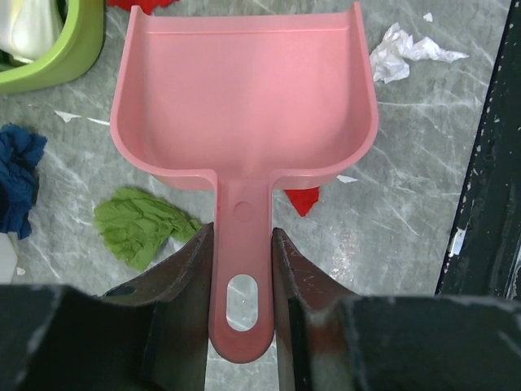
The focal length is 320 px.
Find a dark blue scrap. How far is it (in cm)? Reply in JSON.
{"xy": [20, 146], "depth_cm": 32.6}
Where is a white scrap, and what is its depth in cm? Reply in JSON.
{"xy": [389, 67], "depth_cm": 30.2}
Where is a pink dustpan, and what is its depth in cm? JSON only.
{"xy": [239, 106], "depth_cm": 19.2}
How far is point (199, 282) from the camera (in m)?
0.095
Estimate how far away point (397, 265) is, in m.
0.320
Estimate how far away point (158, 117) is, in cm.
19.1
